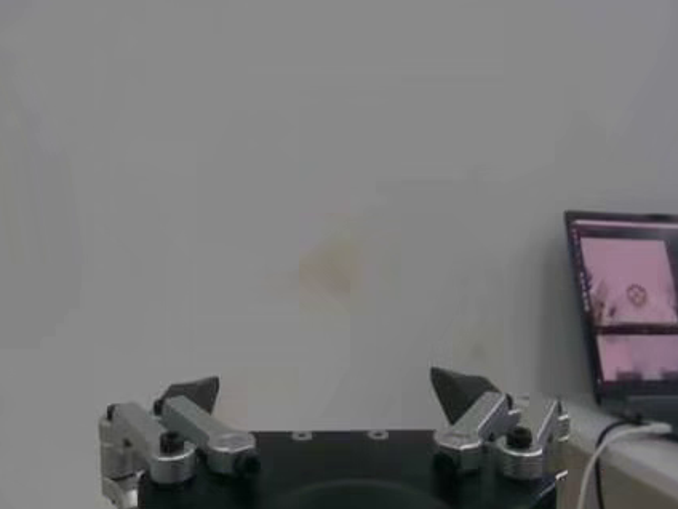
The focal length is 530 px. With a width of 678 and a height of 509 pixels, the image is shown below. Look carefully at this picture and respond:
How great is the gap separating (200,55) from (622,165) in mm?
621

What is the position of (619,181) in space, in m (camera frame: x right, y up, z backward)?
(0.410, 0.107, -0.800)

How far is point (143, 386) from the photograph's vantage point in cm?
62.6

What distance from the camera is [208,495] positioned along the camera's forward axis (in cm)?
13.8

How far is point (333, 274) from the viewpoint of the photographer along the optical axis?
0.687 m

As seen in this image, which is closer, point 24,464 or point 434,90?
point 24,464

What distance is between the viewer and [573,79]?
2.571 ft

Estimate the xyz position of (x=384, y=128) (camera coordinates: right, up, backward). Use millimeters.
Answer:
(59, 167, -709)

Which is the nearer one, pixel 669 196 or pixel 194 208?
pixel 194 208

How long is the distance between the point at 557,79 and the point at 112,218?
0.641m

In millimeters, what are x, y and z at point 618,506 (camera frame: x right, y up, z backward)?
(263, -238, -509)

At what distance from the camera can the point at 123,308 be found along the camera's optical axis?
2.052 ft

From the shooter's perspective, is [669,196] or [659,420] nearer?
[659,420]

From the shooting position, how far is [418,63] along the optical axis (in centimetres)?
72.3

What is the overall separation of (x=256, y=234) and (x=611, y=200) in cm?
52.2

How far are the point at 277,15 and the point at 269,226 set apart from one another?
0.274 meters

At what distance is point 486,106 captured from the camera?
747mm

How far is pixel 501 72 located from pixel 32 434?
769 mm

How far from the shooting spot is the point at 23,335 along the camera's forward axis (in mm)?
600

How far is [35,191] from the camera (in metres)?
0.609

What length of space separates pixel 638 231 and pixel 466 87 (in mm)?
318
